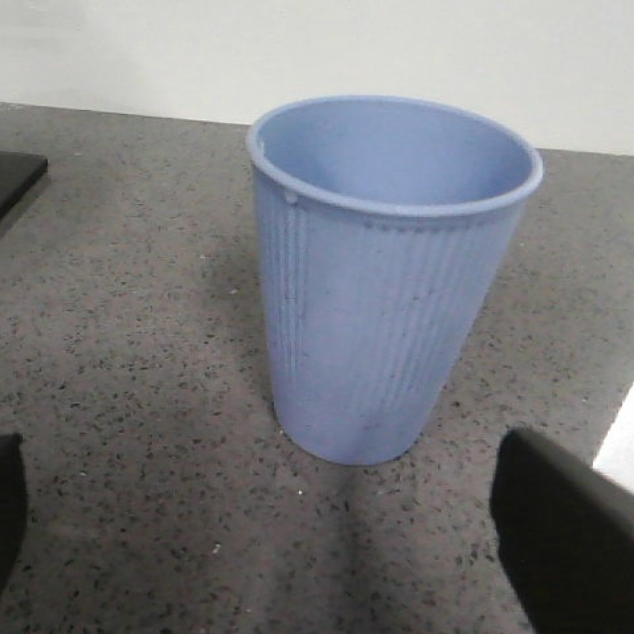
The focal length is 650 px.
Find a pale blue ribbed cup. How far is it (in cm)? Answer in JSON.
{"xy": [376, 171], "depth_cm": 20.0}
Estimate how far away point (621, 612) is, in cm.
7.4
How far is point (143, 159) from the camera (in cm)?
42.2
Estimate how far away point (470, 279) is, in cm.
16.8
